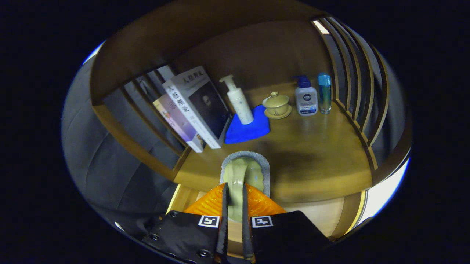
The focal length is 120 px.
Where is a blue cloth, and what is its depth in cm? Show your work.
Location: (242, 133)
Opposite edges: (227, 130), (267, 119)
Size in pixels = sqrt((267 - 227)^2 + (130 - 119)^2) = 41 px
Actual size ≈ 13.0 cm
Distance from the camera = focal length * actual size / size in pixels = 120 * 13.0 / 41 = 38.0 cm
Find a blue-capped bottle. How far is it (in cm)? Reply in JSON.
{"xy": [324, 77], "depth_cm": 20.4}
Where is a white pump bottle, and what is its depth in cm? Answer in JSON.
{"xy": [235, 95], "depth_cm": 31.8}
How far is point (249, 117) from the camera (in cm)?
36.4
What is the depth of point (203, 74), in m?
0.324
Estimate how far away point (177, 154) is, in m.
0.368
